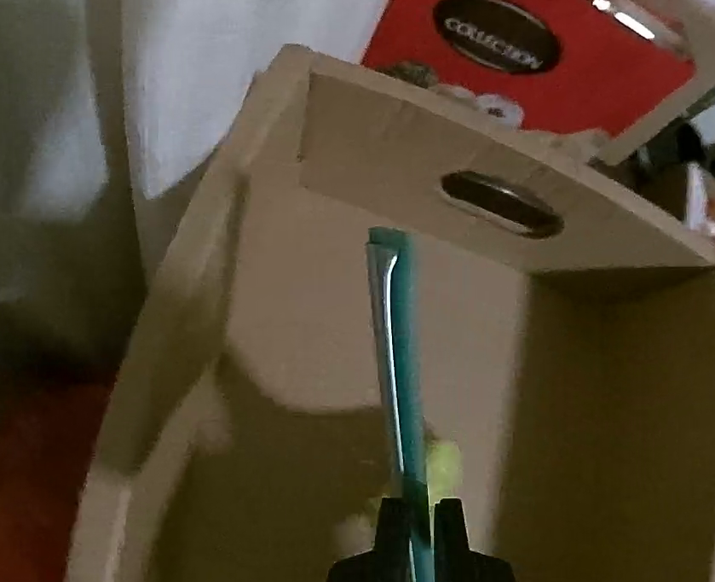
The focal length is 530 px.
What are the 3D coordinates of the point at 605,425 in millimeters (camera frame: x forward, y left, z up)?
(259, -136, -71)

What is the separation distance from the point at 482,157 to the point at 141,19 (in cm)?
15.0

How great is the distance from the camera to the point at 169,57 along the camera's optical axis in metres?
0.121

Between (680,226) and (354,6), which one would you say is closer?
(680,226)

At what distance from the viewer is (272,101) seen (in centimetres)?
17.8

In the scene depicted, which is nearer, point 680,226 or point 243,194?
point 243,194

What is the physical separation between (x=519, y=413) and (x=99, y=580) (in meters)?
0.209

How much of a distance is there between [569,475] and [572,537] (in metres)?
0.033

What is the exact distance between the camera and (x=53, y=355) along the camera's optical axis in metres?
0.289

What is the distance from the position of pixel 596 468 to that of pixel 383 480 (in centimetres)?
12.2

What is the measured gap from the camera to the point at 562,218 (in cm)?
23.4

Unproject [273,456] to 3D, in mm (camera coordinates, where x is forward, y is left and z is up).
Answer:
(215, 37, -69)

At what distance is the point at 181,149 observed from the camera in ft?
0.522

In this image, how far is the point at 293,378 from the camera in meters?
0.231

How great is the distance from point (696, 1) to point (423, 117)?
16.90 inches

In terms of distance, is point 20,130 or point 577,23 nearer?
point 20,130

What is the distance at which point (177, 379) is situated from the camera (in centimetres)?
16.1

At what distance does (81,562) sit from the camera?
109 millimetres

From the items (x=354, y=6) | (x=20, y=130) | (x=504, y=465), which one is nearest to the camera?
(x=20, y=130)

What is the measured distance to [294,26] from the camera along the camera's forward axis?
27.0 centimetres

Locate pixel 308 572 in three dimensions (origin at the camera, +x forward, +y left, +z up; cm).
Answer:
(19.9, 2.3, -11.7)

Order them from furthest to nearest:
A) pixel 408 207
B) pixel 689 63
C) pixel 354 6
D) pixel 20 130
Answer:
pixel 689 63
pixel 354 6
pixel 408 207
pixel 20 130

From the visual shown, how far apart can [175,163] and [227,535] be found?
14.6 centimetres
